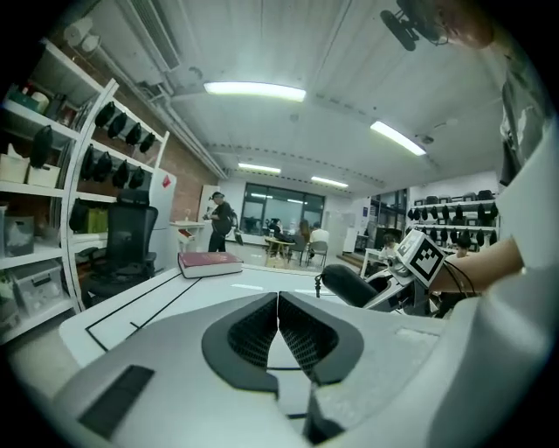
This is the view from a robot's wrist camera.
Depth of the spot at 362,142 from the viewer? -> roughly 211 cm
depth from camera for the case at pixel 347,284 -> roughly 21 cm
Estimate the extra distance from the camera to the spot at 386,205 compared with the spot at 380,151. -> roughly 262 cm
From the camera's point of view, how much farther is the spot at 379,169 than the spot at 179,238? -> roughly 73 cm
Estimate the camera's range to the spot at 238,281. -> roughly 43 cm
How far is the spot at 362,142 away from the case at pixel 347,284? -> roughly 301 cm
